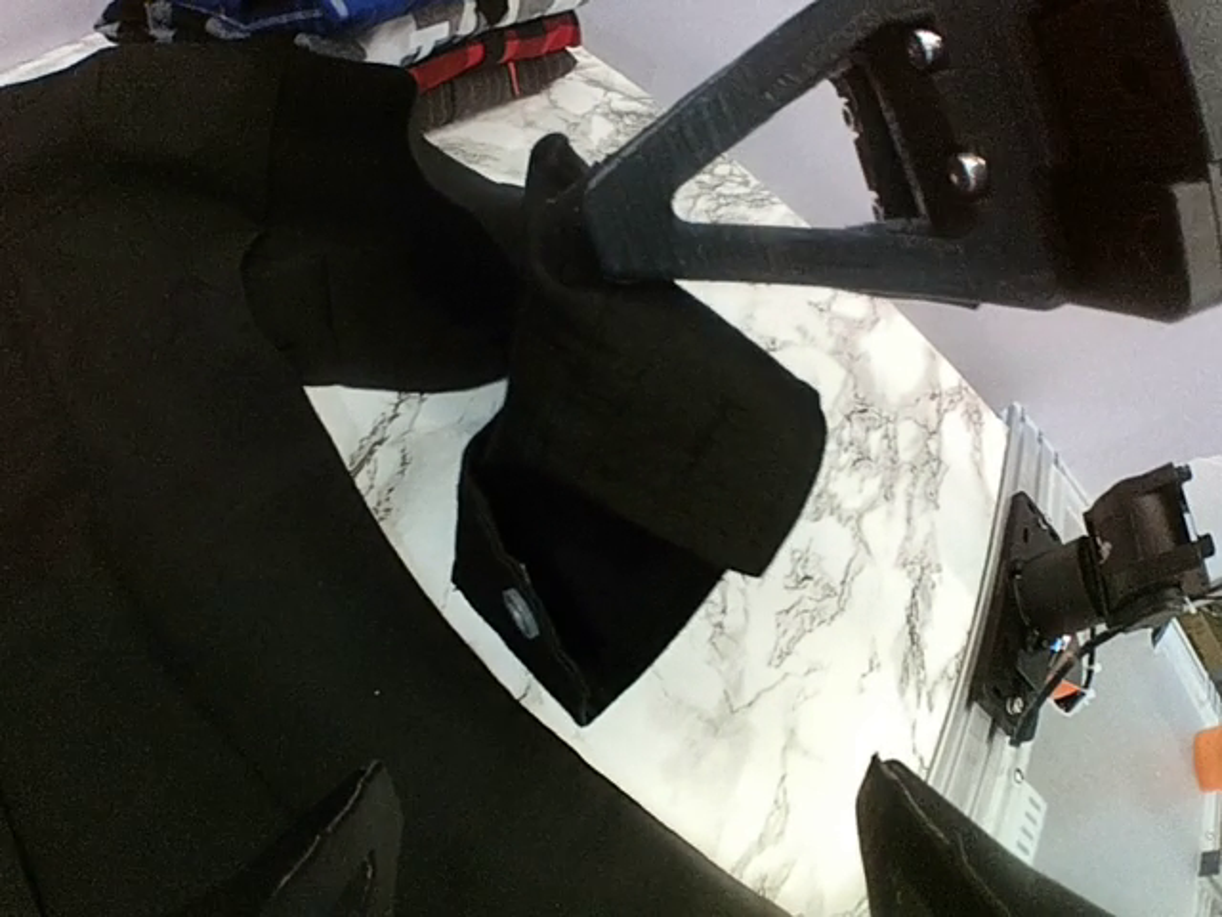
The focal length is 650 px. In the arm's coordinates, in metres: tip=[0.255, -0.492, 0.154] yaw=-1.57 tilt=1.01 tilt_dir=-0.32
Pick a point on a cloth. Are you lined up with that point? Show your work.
Cloth: pixel (222, 640)
Going straight down, the gripper lands at: (458, 797)
Offset right in the picture: about -0.088 m
Offset up in the picture: about 0.042 m
Picture right, in the arm's axes = (cos(yaw), sin(yaw)) = (cos(-1.57), sin(-1.57)) = (0.001, -1.000)
Picture up, in the arm's axes = (-sin(yaw), cos(yaw)) = (1.000, 0.001)
Move = offset right * picture right + offset up * picture up = -0.088 * (0.001, -1.000) + 0.042 * (1.000, 0.001) = (0.042, 0.088) m
Target = tip + move = (0.255, -0.492) + (0.042, 0.088) = (0.297, -0.404) m
Distance to move = sqrt(0.042^2 + 0.088^2) = 0.098 m
Lined up (within 0.02 m)? 0.098 >= 0.02, so no
